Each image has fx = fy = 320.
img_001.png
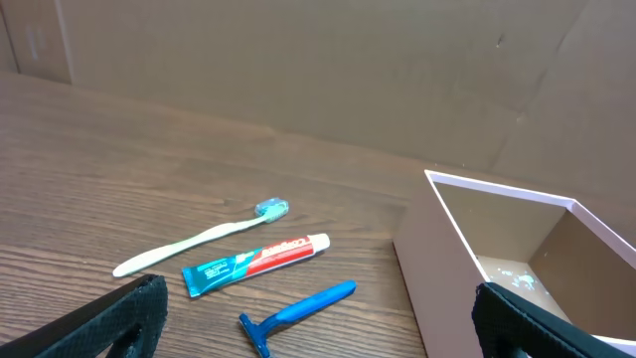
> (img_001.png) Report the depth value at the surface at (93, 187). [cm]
35.9
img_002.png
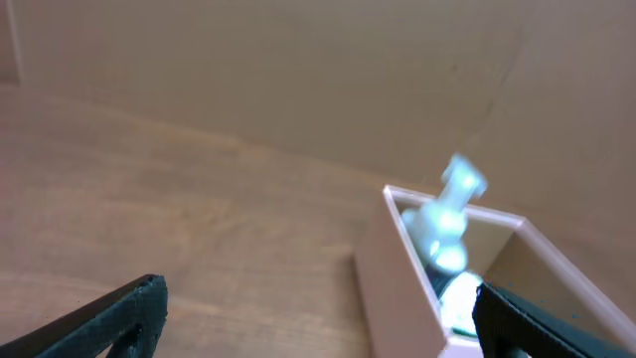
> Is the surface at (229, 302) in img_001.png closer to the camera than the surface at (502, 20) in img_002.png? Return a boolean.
true
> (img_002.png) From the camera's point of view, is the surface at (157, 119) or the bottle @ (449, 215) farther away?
surface at (157, 119)
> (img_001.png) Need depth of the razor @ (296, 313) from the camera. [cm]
26.4
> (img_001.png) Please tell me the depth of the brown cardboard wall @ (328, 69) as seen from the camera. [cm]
54.3
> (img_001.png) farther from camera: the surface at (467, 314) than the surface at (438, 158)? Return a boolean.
false
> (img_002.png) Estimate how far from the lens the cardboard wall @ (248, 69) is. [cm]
53.7
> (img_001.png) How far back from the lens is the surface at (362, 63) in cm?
53.6
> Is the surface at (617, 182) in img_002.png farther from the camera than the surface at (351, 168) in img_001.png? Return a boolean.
true
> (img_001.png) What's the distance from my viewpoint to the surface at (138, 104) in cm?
56.6
